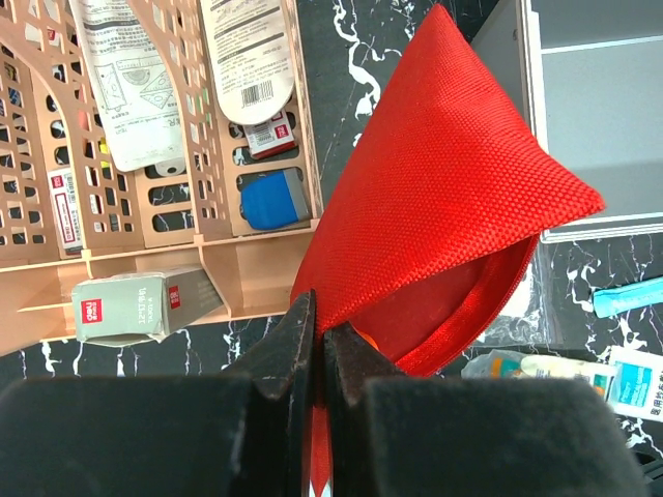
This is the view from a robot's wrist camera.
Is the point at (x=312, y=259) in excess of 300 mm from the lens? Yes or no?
no
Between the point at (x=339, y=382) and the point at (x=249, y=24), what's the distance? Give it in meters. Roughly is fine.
0.32 m
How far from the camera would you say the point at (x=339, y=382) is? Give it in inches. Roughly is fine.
3 in
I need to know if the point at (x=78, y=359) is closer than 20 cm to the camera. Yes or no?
no
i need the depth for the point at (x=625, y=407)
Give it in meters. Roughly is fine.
0.35 m
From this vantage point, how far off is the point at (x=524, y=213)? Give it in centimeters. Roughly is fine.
9 cm
